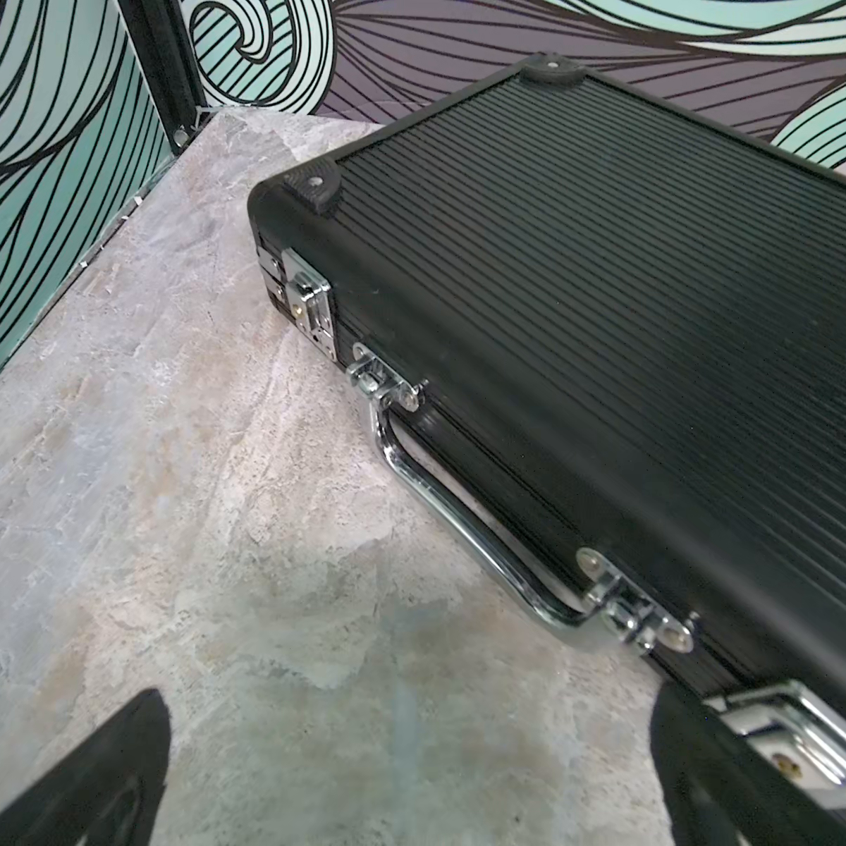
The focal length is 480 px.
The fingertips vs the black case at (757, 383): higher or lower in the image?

lower

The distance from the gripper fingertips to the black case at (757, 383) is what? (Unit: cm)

13.8 cm

